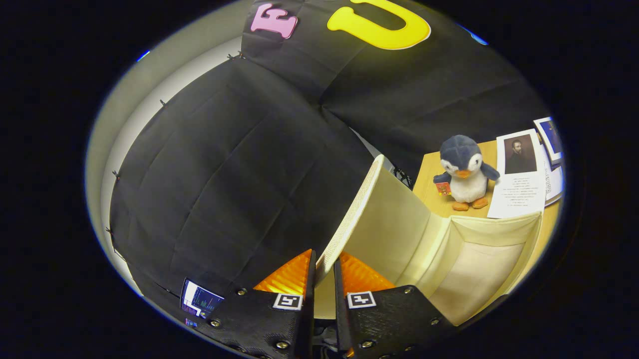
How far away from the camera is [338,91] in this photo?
2.357 feet

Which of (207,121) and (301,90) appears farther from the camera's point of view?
(301,90)

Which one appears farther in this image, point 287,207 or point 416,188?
point 287,207

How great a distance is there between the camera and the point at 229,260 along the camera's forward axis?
627 millimetres

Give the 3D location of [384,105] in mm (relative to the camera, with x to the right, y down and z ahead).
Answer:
(279, -429, 646)

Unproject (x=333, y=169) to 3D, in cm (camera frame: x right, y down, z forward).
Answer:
(4.5, -9.9, 87.9)

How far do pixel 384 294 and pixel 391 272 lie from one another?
0.141m

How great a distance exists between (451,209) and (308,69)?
952 millimetres

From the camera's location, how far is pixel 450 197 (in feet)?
1.398

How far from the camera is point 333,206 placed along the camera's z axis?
868 millimetres

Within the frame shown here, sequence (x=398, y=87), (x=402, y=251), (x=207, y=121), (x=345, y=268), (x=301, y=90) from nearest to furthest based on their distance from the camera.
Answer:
(x=345, y=268) → (x=402, y=251) → (x=398, y=87) → (x=207, y=121) → (x=301, y=90)

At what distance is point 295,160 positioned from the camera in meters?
0.804

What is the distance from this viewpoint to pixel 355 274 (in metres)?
0.094

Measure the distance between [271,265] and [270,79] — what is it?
1.187m

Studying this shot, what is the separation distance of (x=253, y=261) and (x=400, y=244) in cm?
75.0

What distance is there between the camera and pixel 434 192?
1.665 feet

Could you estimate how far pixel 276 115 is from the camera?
76.4 centimetres
